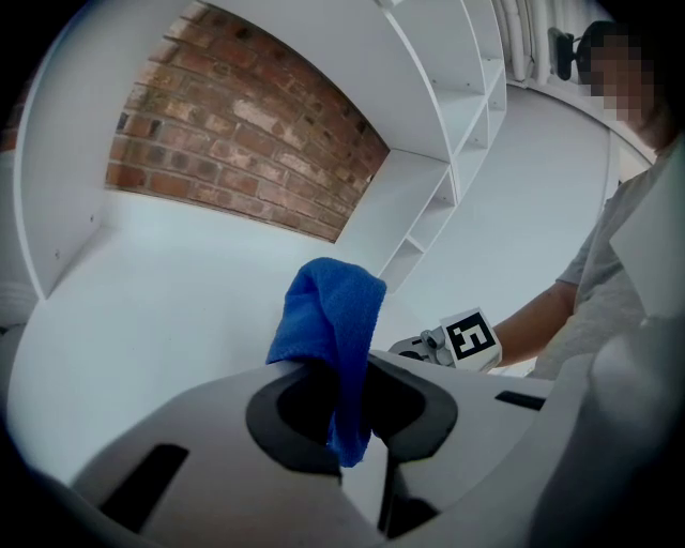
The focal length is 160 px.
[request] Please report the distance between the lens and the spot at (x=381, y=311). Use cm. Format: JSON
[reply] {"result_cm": 52.9}
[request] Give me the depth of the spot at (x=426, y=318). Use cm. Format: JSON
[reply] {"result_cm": 68.3}
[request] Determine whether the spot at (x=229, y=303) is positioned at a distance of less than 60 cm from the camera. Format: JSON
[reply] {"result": true}
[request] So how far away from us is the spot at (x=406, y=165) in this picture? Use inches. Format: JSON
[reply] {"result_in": 17.7}
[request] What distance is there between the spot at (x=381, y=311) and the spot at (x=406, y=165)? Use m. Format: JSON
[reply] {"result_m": 0.496}
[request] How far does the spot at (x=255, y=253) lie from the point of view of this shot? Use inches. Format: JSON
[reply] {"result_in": 15.6}
